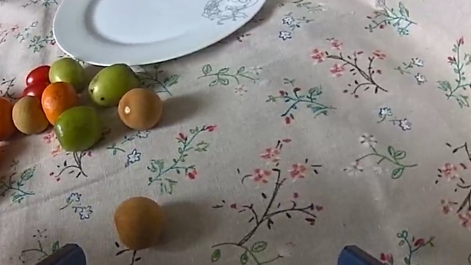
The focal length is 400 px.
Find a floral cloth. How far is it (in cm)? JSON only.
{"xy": [400, 107], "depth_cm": 23.7}
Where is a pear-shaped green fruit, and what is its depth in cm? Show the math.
Location: (114, 80)
Opposite edges: (93, 101), (130, 68)
Span in the image = √((130 − 93)² + (101 − 68)²) = 50 px
Real span ≈ 3.4 cm
Distance = focal length × real span / span in the image = 400 × 3.4 / 50 = 27.2 cm
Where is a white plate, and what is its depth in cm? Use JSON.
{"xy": [161, 2], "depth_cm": 34.5}
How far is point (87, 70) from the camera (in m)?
0.30
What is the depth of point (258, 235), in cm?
20.2
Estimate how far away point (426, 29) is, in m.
0.26
